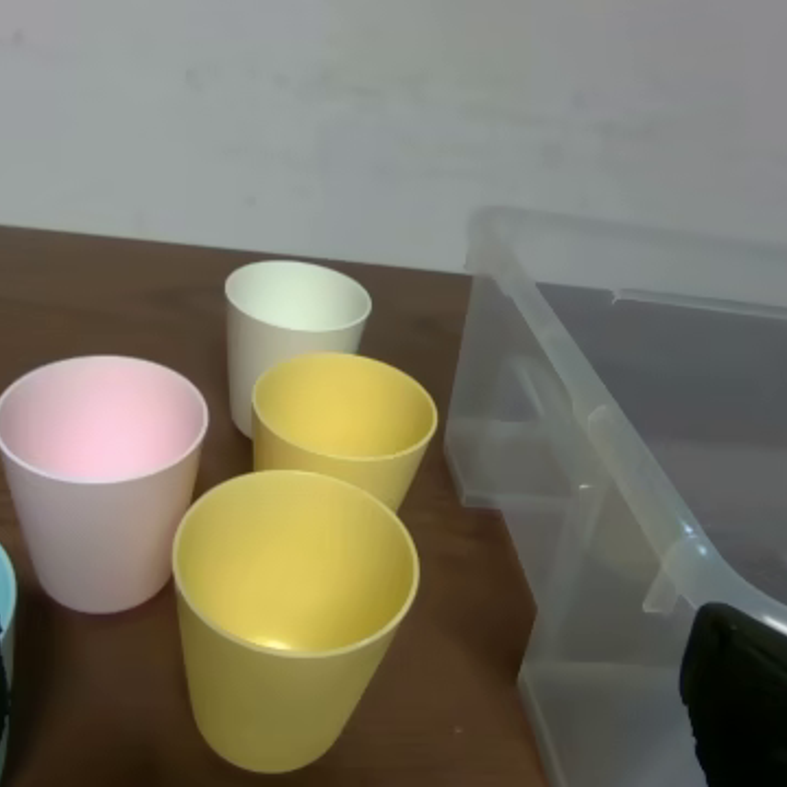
from the fingertips, is the container at <742, 403> under 40 inches away
(A) Yes
(B) No
A
Say how far the tool tip is from the pink cup at <99, 423>.
(A) 12.5 inches
(B) 8.7 inches
B
Compute the distance along the gripper's forward axis from the finger tips to the white cup at <298, 304>.
(A) 21.1 inches
(B) 11.9 inches
B
Could you tell me how far to the left or right the white cup at <298, 304> is from the fingers?
left by 0.7 inches
